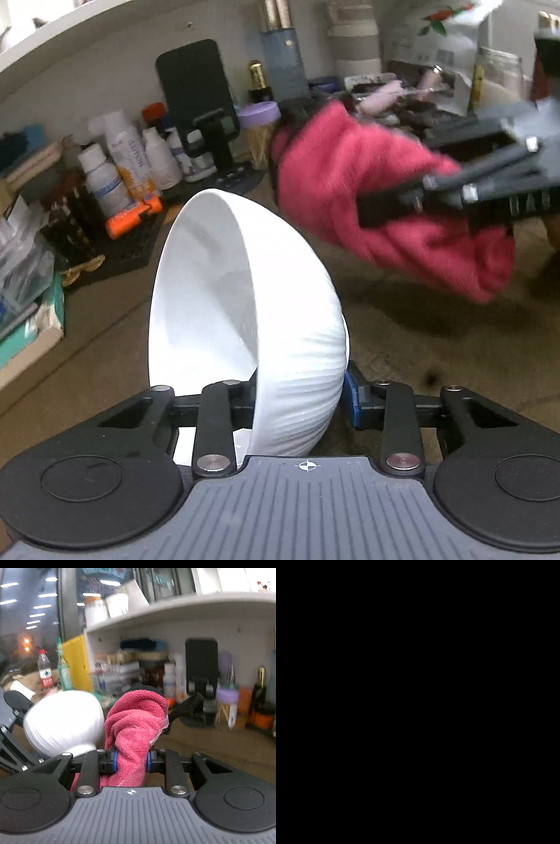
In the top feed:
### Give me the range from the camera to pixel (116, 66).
About 31.3 cm.

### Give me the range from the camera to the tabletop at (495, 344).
About 15.4 cm.

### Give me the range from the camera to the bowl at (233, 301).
About 16.5 cm.

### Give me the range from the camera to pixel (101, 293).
About 27.4 cm.

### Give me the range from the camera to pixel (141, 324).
About 23.1 cm.

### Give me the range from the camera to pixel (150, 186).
About 36.0 cm.

